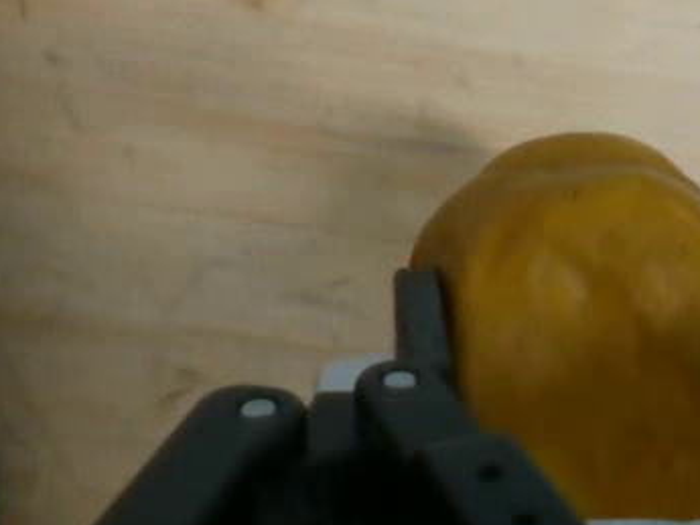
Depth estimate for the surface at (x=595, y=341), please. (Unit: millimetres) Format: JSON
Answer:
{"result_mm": 176}
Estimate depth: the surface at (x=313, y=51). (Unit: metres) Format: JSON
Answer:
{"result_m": 0.279}
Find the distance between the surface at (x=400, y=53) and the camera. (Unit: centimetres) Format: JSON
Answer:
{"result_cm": 28.1}
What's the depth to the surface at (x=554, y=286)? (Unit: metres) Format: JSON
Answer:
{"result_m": 0.177}
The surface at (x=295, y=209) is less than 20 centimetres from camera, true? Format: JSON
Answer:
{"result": false}
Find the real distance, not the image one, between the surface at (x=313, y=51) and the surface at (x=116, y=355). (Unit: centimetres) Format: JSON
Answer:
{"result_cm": 8.1}
